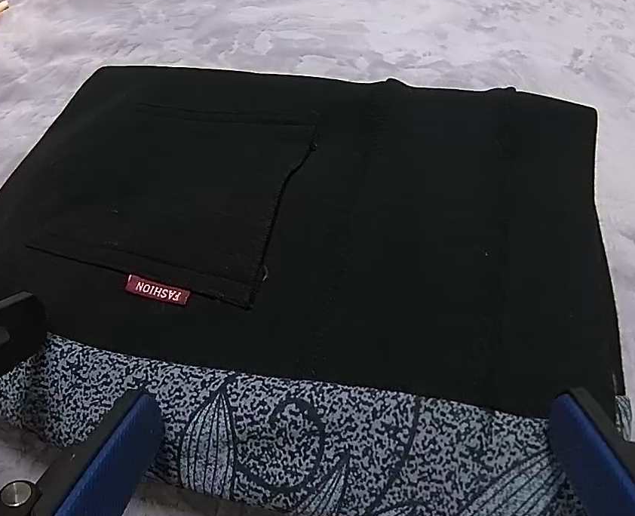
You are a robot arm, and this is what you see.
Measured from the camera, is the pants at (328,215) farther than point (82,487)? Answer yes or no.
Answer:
Yes.
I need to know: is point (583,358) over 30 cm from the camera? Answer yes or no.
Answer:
No.
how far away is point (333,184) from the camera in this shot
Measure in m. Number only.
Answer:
0.172
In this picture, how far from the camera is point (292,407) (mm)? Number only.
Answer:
120
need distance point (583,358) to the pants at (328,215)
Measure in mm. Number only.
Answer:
99
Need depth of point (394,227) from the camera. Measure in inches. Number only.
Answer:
6.2
